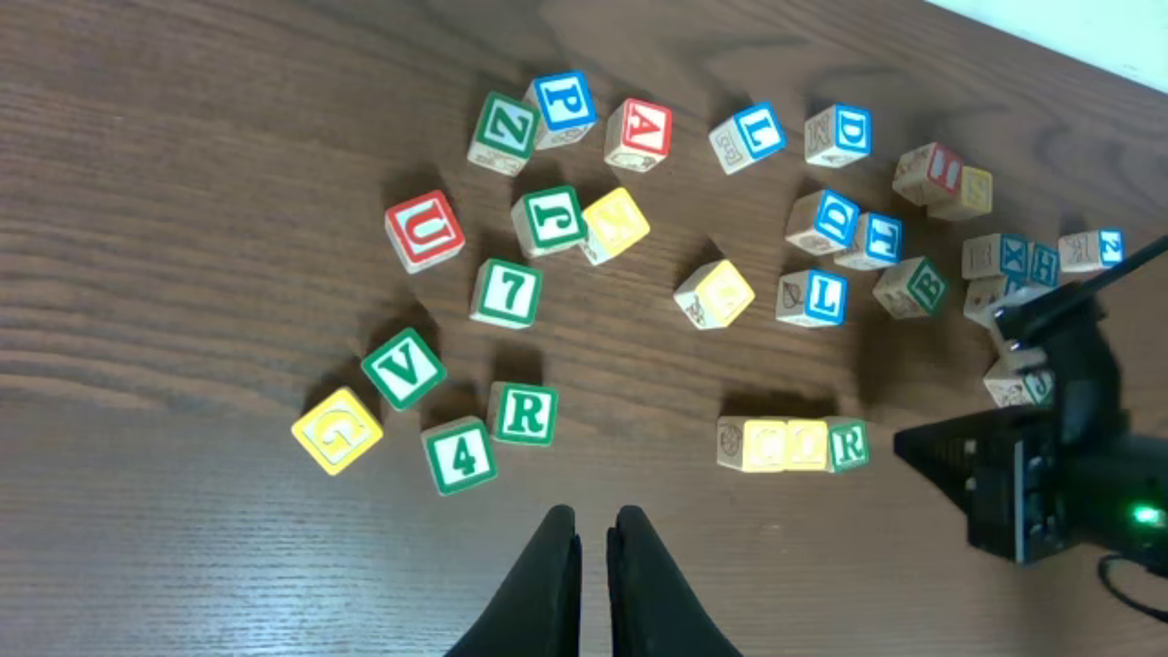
The yellow-faced cube at column 716, row 292 — how wide is it in reality?
Answer:
1.6 in
How about the yellow cube at column 617, row 227, does it exceed 0.7 in across? True or false?
Answer:
true
gripper aperture needed for the yellow block at column 338, row 429?
Answer:
1.2 in
Seen from the camera, which is farther off, the yellow block at column 338, row 429 or the yellow cube at column 617, row 227?
Answer:
the yellow cube
